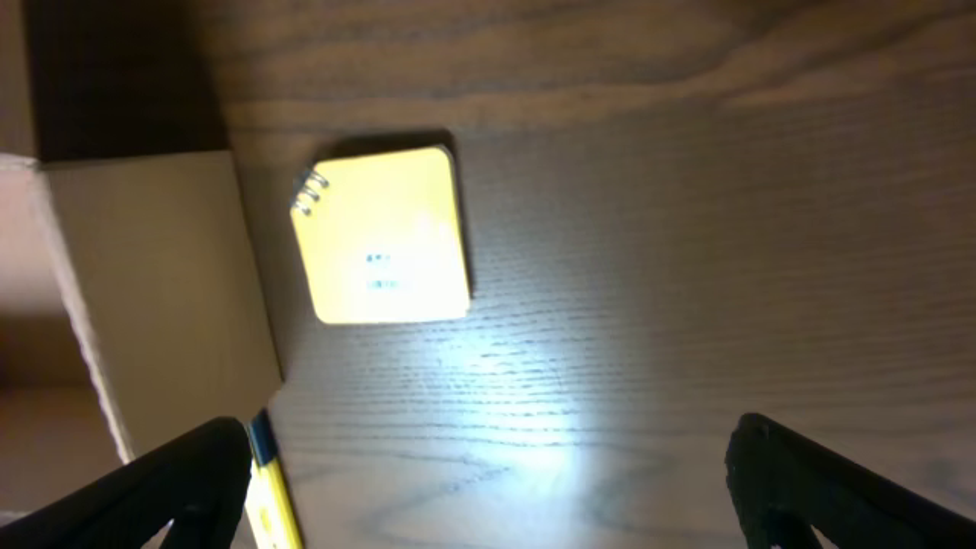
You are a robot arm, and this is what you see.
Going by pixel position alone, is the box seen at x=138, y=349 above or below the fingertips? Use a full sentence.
The box seen at x=138, y=349 appears above the fingertips in the picture.
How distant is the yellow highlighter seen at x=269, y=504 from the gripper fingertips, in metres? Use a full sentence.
The straight-line distance between the gripper tips and the yellow highlighter seen at x=269, y=504 is 0.262 m.
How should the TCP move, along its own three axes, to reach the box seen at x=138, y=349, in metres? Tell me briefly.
Move 0.127 m left, 0.030 m down and 0.079 m forward.
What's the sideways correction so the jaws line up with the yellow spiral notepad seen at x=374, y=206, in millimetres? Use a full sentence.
Measured sideways from the fingers, the position of the yellow spiral notepad seen at x=374, y=206 is 51 mm left.
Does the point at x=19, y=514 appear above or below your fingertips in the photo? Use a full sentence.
In the photo, the point at x=19, y=514 is below the fingertips.
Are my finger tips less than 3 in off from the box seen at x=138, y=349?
No
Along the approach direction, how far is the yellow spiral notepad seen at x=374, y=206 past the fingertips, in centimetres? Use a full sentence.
The forward offset of the yellow spiral notepad seen at x=374, y=206 from the gripper's fingertips along the gripper's pointing direction is 14.6 cm.
